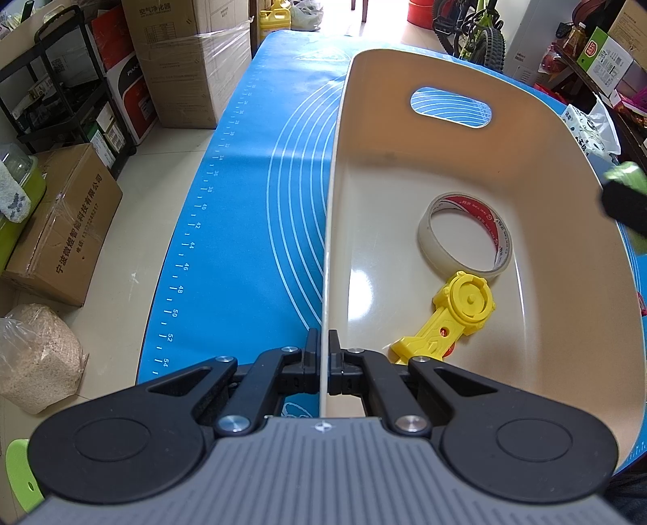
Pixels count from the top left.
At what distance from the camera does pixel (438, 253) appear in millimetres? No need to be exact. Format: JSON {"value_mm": 232}
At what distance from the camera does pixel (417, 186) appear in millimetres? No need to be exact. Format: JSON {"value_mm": 274}
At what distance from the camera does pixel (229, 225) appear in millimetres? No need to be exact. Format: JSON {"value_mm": 243}
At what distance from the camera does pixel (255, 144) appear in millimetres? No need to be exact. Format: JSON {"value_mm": 285}
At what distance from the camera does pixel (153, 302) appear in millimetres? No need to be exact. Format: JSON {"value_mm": 211}
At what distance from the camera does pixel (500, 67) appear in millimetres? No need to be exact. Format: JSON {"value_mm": 486}
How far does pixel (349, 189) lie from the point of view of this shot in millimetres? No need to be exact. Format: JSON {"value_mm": 264}
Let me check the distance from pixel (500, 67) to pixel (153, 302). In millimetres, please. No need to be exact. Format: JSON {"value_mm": 764}
